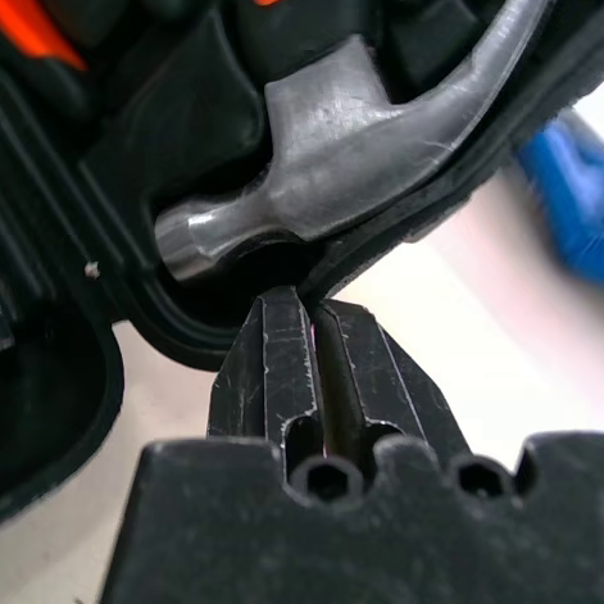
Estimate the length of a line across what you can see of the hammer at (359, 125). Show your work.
True span ~ 9.1 cm
Edges: (157, 243), (539, 22)
Span in pixels = sqrt((539 - 157)**2 + (243 - 22)**2) = 441 px
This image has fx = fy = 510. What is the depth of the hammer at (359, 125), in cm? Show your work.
Distance from the camera = focal length * true span / span in pixels = 510 * 9.1 / 441 = 10.5 cm
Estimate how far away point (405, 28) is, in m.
0.10
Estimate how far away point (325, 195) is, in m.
0.10
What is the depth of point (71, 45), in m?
0.13
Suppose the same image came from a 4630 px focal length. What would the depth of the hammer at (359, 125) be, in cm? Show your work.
Distance from the camera = focal length * true span / span in pixels = 4630 * 9.1 / 441 = 95.5 cm
